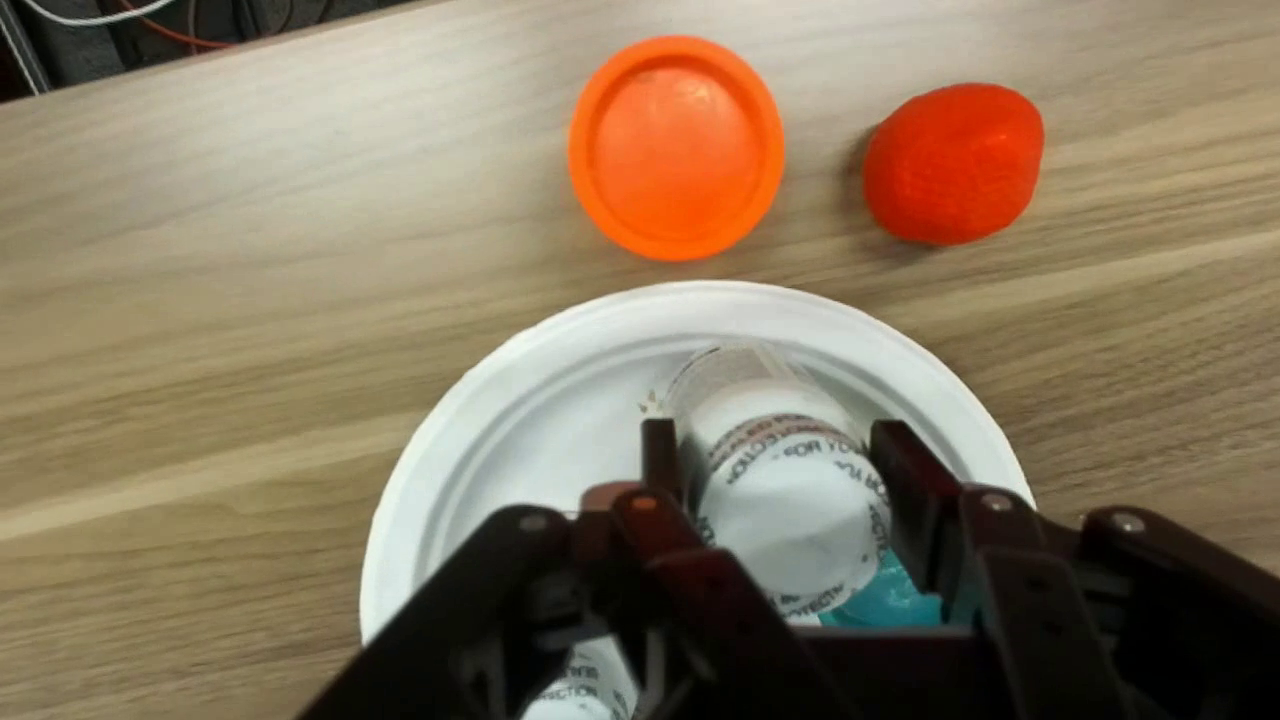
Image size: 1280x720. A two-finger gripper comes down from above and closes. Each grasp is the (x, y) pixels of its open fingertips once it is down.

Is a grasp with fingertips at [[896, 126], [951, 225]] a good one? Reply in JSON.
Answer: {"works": false, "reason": "too_narrow"}

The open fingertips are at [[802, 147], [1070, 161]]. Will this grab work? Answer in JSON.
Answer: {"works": true}

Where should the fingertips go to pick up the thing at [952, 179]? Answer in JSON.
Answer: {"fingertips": [[926, 51], [937, 278]]}

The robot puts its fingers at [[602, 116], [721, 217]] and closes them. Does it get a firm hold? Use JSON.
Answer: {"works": false, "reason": "too_narrow"}

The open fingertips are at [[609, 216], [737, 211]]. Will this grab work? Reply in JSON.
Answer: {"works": false, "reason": "too_narrow"}

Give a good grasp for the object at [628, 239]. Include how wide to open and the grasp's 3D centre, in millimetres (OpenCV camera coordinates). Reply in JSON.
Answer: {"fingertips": [[563, 70], [770, 244]], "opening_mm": 73, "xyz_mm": [7, -56, 199]}

